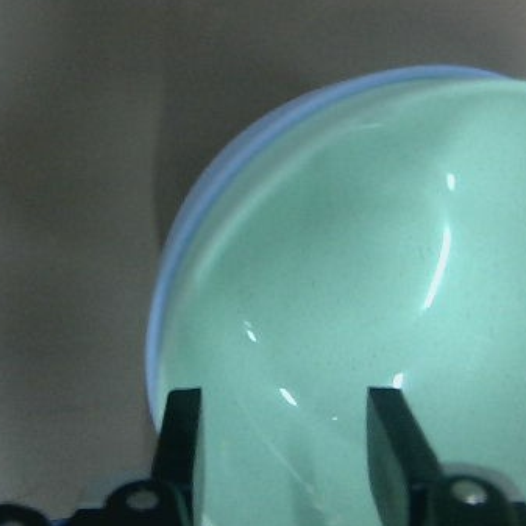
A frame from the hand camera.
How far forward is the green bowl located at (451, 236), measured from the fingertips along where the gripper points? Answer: 10.6cm.
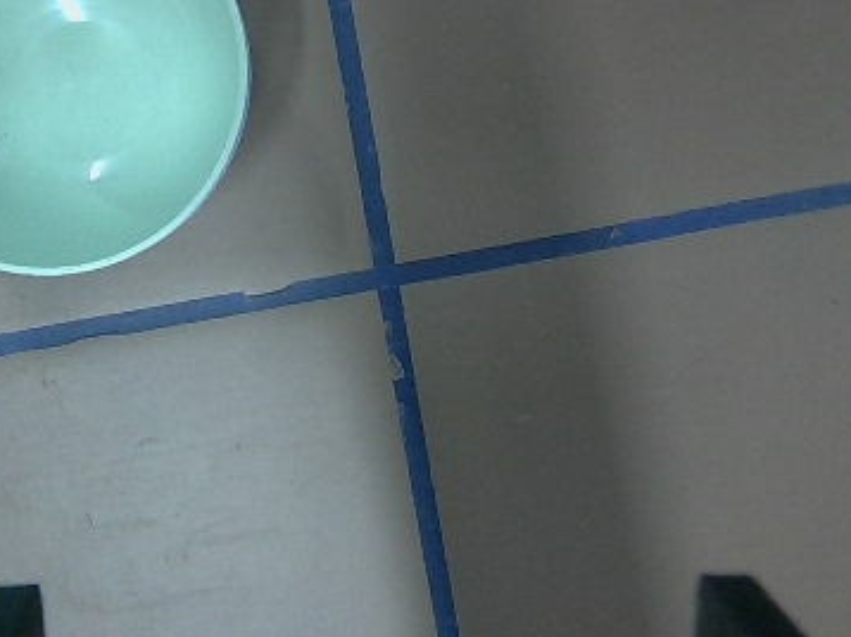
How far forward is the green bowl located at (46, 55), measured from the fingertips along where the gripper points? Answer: 32.5cm.
